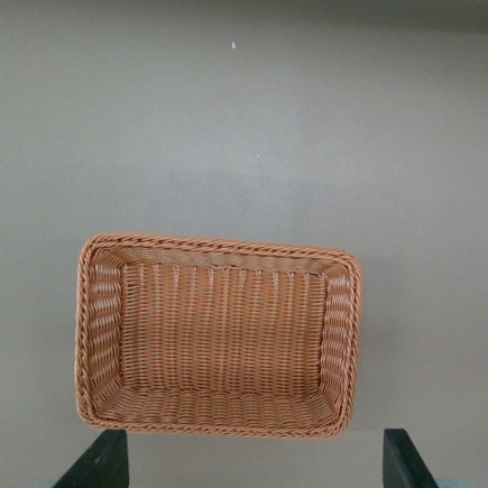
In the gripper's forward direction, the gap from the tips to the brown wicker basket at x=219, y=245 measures 37.1 centimetres.
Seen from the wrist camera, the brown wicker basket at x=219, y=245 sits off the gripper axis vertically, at 6.5 centimetres up.
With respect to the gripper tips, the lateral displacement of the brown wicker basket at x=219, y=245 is 6.9 centimetres left.
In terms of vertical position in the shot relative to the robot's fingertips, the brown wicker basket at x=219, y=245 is further up.
